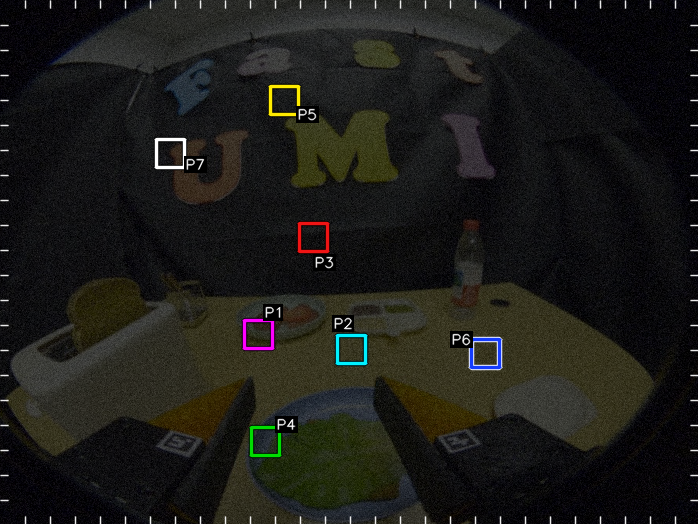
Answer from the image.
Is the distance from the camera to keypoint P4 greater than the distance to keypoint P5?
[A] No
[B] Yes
[A]
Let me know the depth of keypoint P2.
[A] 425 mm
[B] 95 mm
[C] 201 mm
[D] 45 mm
[A]
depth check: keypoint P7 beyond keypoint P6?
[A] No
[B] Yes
[B]
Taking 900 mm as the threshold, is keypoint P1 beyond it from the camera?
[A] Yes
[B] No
[B]
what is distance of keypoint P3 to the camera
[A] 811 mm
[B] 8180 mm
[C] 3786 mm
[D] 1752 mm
[A]
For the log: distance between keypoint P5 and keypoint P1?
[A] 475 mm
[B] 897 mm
[B]
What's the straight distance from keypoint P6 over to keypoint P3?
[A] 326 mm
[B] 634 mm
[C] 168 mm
[B]
